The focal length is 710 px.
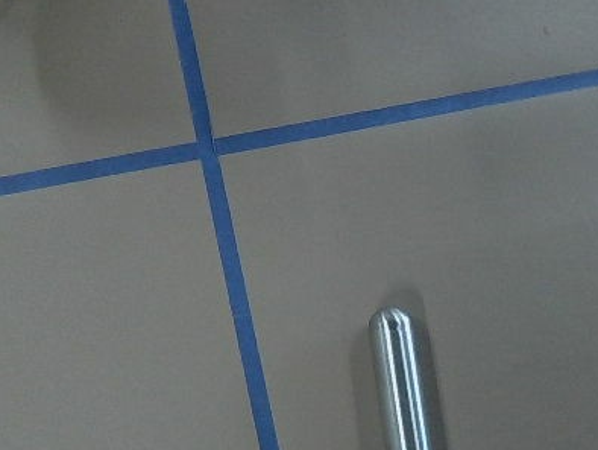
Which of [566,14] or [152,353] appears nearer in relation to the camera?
[152,353]

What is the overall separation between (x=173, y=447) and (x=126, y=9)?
0.239 m

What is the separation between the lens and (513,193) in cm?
39.8

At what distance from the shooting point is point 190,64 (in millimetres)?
401

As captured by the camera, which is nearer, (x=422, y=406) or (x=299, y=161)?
(x=422, y=406)

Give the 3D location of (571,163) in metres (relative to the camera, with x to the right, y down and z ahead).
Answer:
(0.157, -0.035, 0.402)

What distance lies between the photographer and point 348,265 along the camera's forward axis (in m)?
0.388

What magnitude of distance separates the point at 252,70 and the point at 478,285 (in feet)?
0.569

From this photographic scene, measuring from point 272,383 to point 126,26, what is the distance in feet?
0.690

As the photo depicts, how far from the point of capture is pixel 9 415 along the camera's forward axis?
0.368m

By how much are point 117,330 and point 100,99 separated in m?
0.125

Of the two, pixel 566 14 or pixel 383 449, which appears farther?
pixel 566 14

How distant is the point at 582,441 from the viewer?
378 millimetres

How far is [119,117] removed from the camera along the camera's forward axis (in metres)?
0.395

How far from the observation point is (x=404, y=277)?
388 millimetres

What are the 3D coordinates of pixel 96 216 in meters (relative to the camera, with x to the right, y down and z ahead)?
(-0.108, -0.004, 0.386)

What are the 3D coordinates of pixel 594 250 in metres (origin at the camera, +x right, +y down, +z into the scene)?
(0.169, 0.014, 0.395)

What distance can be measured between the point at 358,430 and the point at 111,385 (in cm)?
13.4

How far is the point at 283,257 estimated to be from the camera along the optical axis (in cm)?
38.7

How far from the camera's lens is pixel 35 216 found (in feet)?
1.261

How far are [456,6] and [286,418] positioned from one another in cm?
25.2
